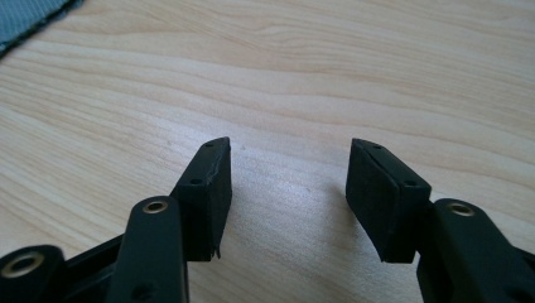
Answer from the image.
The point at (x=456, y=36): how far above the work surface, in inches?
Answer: 0.0 inches.
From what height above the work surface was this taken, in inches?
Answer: 4.1 inches.
